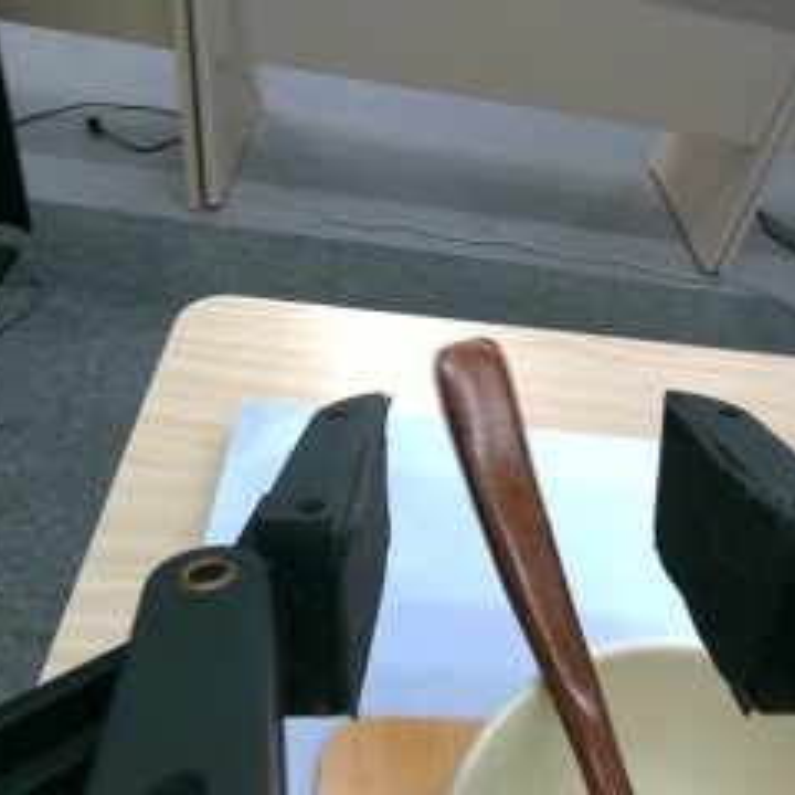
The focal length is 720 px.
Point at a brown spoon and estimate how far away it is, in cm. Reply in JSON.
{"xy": [475, 389], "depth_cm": 15.3}
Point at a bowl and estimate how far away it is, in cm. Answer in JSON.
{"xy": [697, 750], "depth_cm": 17.6}
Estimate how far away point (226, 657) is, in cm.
5.7
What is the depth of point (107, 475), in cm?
103.1
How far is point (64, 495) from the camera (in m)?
0.994
